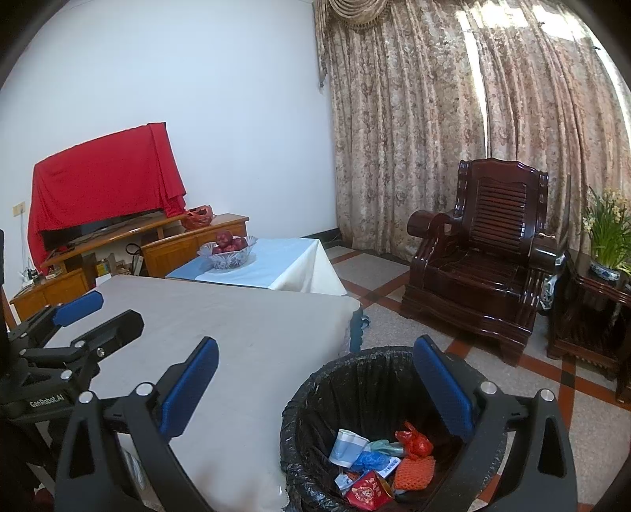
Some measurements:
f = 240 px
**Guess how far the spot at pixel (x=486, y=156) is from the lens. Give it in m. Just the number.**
1.368

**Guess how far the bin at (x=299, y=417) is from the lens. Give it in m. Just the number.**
0.310

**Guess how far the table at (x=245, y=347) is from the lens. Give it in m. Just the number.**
0.515

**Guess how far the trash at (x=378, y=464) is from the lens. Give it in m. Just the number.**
0.364

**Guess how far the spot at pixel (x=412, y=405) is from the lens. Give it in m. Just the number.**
0.405

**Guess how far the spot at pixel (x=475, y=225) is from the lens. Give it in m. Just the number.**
1.427

